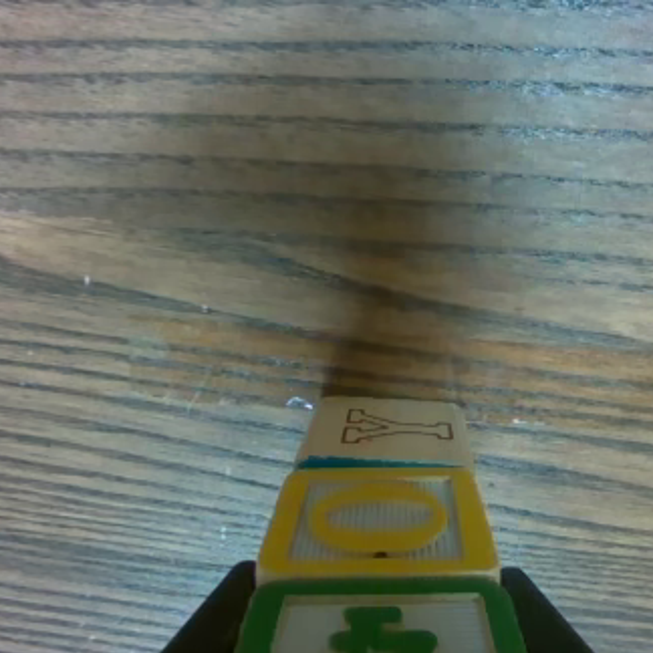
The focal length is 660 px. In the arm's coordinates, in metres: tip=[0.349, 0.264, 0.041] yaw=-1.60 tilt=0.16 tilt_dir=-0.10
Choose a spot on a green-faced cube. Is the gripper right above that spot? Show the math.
Green-faced cube: pixel (367, 651)
Spot straight below the gripper: (397, 463)
Offset right in the image: about -0.003 m
Offset up in the image: about 0.014 m (as if seen from straight overhead; perspective puts the point's pixel below the landing spot)
Image right, in the arm's axes = (cos(yaw), sin(yaw)) = (cos(-1.60), sin(-1.60)) = (-0.029, -1.000)
Image up, in the arm's axes = (-sin(yaw), cos(yaw)) = (1.000, -0.029)
Move = offset right * image right + offset up * image up = -0.003 * (-0.029, -1.000) + 0.014 * (1.000, -0.029) = (0.014, 0.003) m
Goal = tip + move = (0.349, 0.264) + (0.014, 0.003) = (0.363, 0.267) m
Distance to move = sqrt(0.014^2 + 0.003^2) = 0.014 m
Lined up (within 0.02 m)? 0.014 < 0.02, so yes
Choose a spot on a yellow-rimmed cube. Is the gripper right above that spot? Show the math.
Yellow-rimmed cube: pixel (367, 523)
Spot straight below the gripper: (397, 463)
Offset right in the image: about -0.004 m
Offset up in the image: about 0.015 m (as if seen from straight overhead; perspective puts the point's pixel below the landing spot)
Image right, in the arm's axes = (cos(yaw), sin(yaw)) = (cos(-1.60), sin(-1.60)) = (-0.029, -1.000)
Image up, in the arm's axes = (-sin(yaw), cos(yaw)) = (1.000, -0.029)
Move = offset right * image right + offset up * image up = -0.004 * (-0.029, -1.000) + 0.015 * (1.000, -0.029) = (0.015, 0.004) m
Goal = tip + move = (0.349, 0.264) + (0.015, 0.004) = (0.364, 0.268) m
Distance to move = sqrt(0.015^2 + 0.004^2) = 0.016 m
Lined up (within 0.02 m)? 0.016 < 0.02, so yes
